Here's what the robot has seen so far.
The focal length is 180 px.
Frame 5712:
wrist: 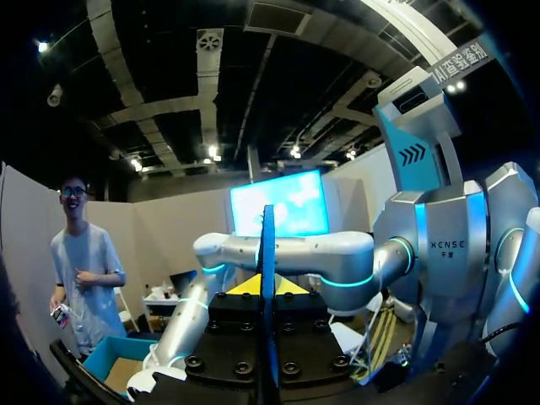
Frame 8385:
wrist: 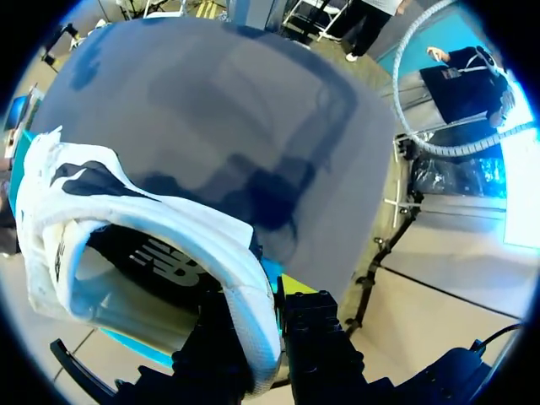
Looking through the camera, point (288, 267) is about 0.41 m away.
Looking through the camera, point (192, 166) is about 0.36 m away.
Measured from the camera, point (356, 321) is 1.35 m away.
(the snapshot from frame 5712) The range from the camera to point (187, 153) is 6.40 m.
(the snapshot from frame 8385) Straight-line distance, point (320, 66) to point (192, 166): 0.49 m.
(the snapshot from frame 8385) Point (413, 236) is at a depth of 1.23 m.
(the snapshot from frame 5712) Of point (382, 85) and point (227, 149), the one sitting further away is point (227, 149).
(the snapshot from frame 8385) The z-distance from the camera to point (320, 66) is 0.42 m.
